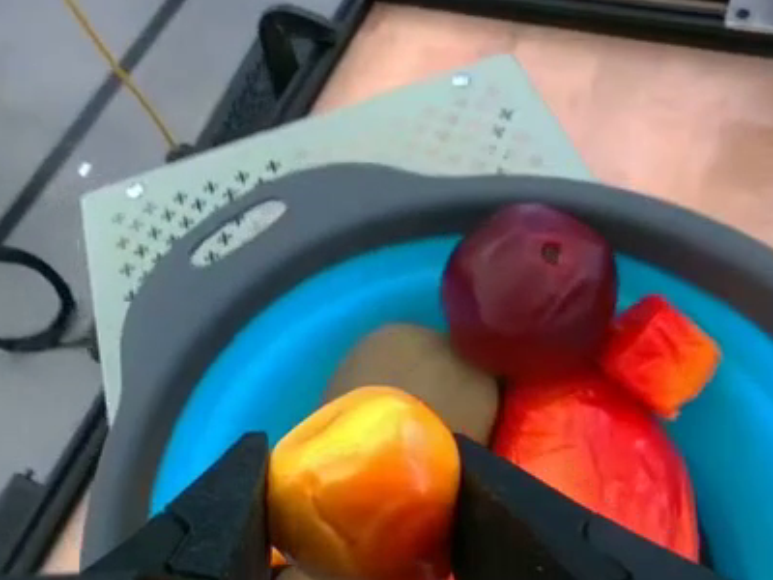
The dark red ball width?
4.4 centimeters

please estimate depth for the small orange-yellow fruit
8.3 centimeters

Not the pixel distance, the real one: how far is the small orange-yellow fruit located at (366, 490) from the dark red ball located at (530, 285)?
9.4 centimeters

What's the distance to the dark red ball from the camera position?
15.6 centimeters

